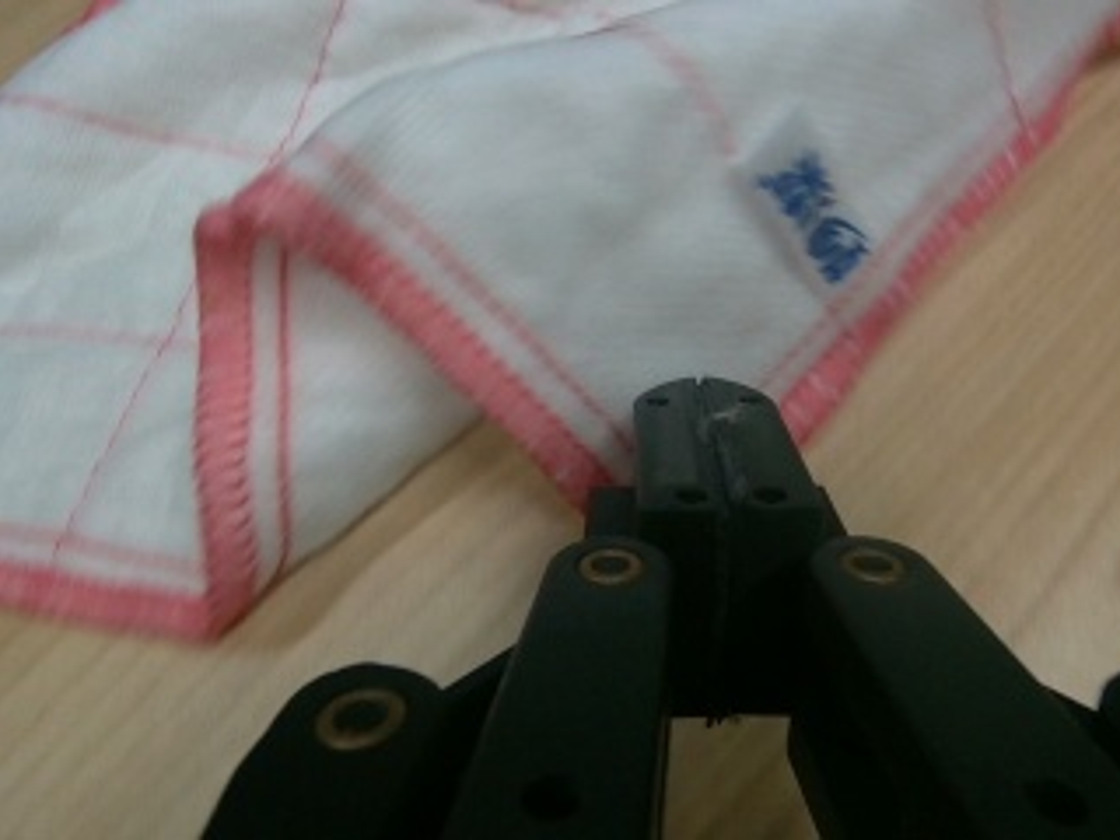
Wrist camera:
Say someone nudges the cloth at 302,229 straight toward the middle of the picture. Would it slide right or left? right
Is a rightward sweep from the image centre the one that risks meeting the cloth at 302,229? no
